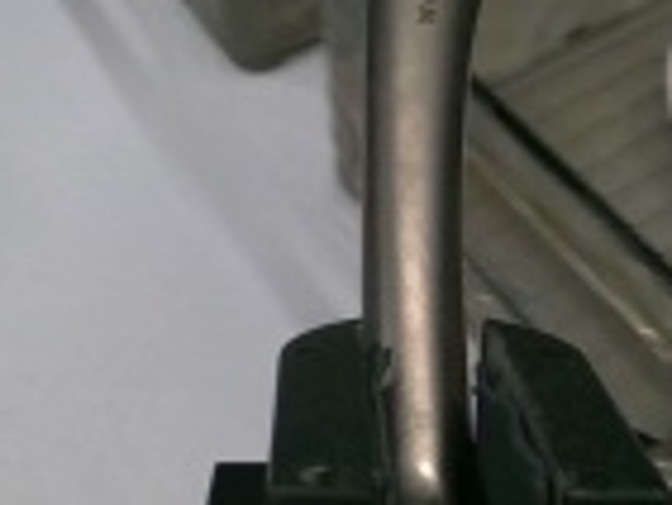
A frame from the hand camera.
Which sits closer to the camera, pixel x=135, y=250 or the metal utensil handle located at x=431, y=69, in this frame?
the metal utensil handle located at x=431, y=69

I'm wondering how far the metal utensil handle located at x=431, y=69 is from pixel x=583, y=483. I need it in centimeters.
approximately 5.2 centimeters

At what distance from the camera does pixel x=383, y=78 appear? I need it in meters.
approximately 0.110 meters

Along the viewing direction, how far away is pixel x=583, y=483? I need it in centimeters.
approximately 7.1 centimeters

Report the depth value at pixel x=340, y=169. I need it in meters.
approximately 0.258 meters

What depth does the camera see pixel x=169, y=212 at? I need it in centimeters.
approximately 26.1 centimeters

